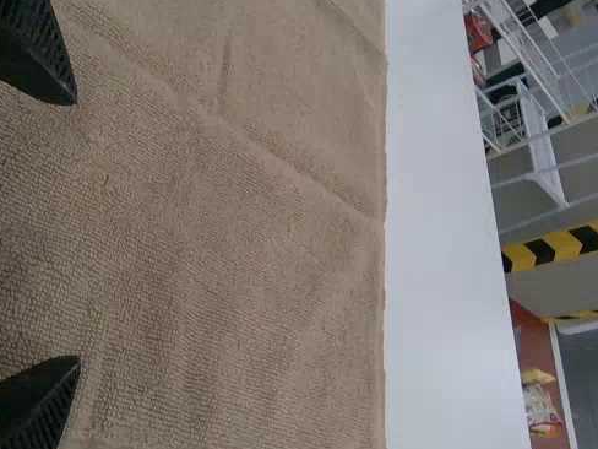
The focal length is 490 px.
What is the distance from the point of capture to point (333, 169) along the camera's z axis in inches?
13.52

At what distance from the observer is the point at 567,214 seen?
84.37 inches

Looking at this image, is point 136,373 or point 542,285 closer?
point 136,373

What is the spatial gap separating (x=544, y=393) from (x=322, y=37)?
1.855 metres

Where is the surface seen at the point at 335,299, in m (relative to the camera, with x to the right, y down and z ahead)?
(0.022, 0.046, 0.296)

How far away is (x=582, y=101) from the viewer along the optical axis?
2.322 m

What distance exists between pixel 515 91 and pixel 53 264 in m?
2.435

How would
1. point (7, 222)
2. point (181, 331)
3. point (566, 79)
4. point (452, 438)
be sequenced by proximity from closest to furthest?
point (7, 222)
point (181, 331)
point (452, 438)
point (566, 79)

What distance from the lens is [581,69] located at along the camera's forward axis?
92.59 inches

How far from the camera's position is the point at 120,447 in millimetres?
182

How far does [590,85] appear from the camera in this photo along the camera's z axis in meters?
2.333

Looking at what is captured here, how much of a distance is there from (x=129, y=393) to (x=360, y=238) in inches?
7.60

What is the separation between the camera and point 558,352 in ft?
9.343

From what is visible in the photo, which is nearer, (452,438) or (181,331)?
(181,331)

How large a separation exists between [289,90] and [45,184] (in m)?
0.191

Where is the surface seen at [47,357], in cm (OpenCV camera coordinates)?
(-9.4, 5.0, 17.4)

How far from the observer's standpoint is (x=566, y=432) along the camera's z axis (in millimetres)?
2557

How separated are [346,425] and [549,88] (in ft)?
5.995

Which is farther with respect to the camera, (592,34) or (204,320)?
(592,34)

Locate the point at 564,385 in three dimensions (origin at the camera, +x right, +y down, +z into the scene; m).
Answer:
(1.473, 0.901, 2.745)

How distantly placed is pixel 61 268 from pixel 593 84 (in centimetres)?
267.7

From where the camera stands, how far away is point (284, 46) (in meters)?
0.353

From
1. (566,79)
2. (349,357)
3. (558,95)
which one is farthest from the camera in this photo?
(566,79)
